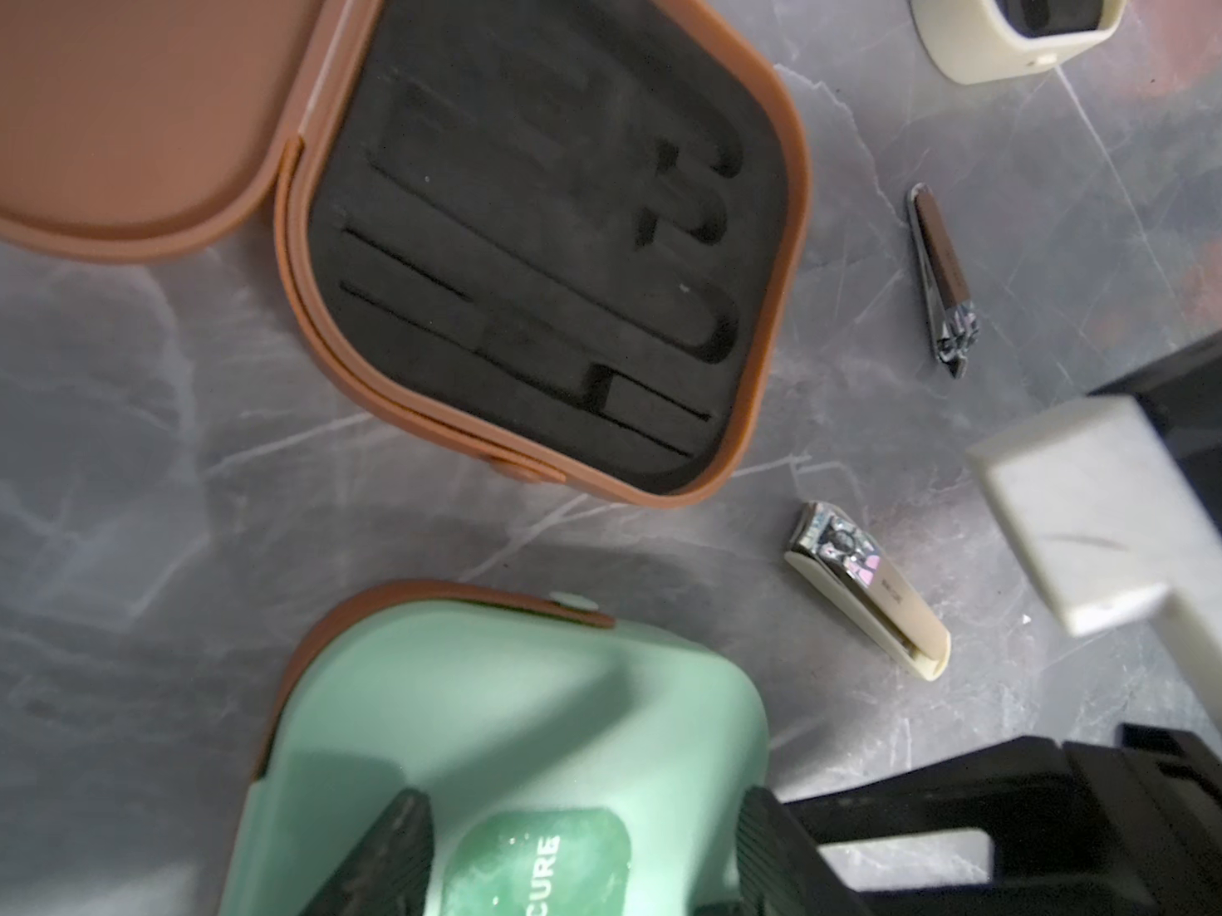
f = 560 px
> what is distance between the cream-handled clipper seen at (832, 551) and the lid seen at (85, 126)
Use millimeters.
Approx. 163 millimeters.
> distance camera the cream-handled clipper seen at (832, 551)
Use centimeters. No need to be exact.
Approx. 15 centimeters.
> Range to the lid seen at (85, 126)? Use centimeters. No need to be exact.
Approx. 7 centimeters.
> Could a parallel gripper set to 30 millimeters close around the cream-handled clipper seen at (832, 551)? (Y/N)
Y.
